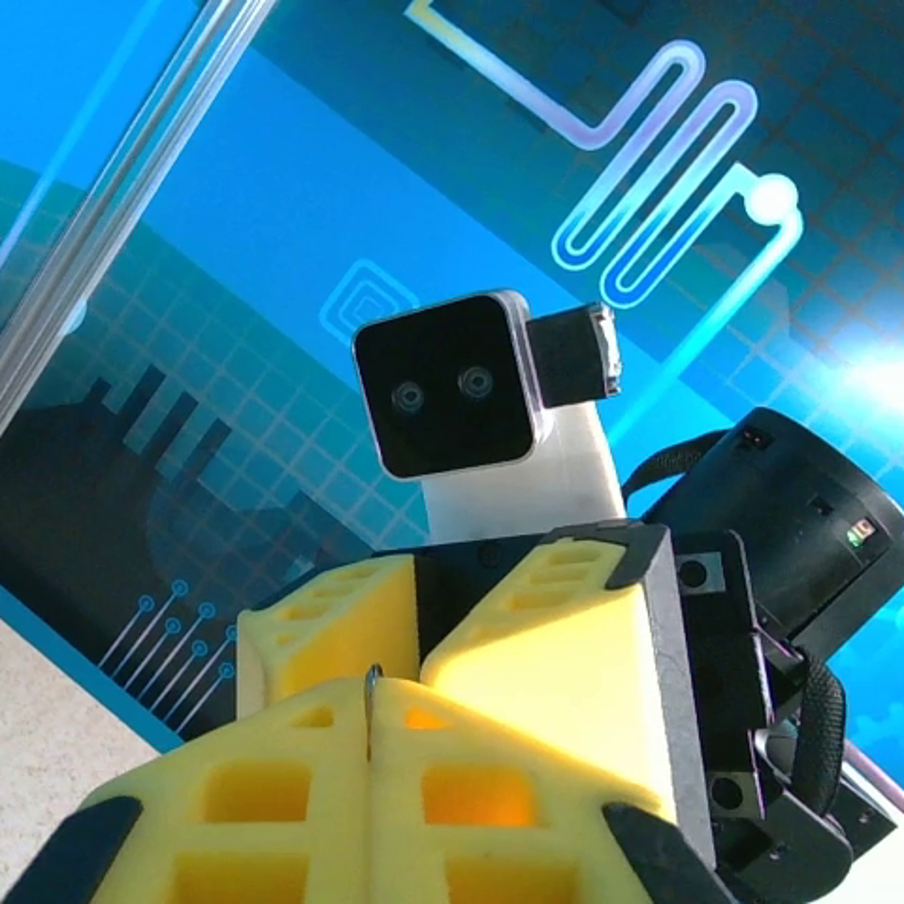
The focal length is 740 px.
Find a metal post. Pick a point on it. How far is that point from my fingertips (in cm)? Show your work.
Where the fingertips would meet: pixel (369, 720), depth ~ 9.3 cm
Metal post: pixel (223, 29), depth ~ 63.8 cm
Forward = object depth - fingertip depth = 63.8 - 9.3 = 54.5 cm
Right of the fingertips ~ -12.1 cm
Down from the fingertips ~ -40.4 cm
Distance = sqrt(forward**2 + right**2 + down**2) = sqrt(54.5**2 + (-12.1)**2 + (-40.4)**2) = 68.9 cm
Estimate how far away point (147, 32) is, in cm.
60.2
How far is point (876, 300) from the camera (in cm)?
59.9
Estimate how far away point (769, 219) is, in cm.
60.4
